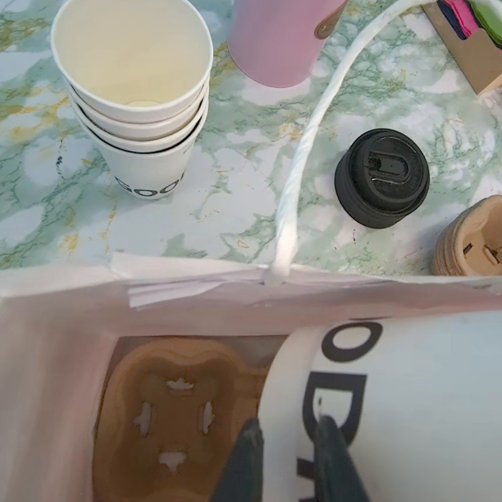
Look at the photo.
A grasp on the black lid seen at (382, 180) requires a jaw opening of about 9.3 centimeters.
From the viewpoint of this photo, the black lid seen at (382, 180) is 38.3 centimeters away.
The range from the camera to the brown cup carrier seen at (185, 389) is 32.2 centimeters.
